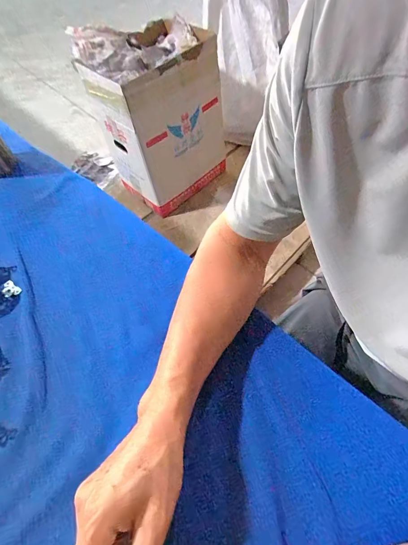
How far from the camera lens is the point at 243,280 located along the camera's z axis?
1.232ft

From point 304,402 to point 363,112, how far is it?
0.301m

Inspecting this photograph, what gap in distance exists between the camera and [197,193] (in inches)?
53.73

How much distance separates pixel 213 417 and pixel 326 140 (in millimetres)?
304

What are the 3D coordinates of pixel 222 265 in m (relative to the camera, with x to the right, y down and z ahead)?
(0.021, -0.007, 0.366)

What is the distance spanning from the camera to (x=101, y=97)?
1.044 m

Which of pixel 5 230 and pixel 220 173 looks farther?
pixel 220 173

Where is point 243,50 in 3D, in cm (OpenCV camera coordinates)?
(16.1, -89.7, 129.2)

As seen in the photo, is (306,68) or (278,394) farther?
(278,394)

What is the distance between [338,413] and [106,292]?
34.1cm

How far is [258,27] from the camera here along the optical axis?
3.919ft

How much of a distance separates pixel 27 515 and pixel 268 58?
1.542 m

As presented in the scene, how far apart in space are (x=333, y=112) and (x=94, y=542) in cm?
35.6

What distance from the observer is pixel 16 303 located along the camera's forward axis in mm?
447

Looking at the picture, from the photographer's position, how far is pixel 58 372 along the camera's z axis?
0.398 metres

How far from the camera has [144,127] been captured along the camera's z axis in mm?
1024

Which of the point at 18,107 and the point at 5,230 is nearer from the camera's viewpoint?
the point at 5,230

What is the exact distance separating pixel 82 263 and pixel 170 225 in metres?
0.846

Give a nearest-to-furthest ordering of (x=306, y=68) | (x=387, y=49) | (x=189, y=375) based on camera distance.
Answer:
(x=387, y=49) → (x=306, y=68) → (x=189, y=375)

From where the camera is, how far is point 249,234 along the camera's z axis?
1.149 ft

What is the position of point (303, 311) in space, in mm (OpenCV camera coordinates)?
(160, 62, 513)

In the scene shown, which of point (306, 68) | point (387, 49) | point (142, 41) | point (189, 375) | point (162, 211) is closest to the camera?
point (387, 49)

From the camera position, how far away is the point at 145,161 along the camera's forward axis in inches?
45.12
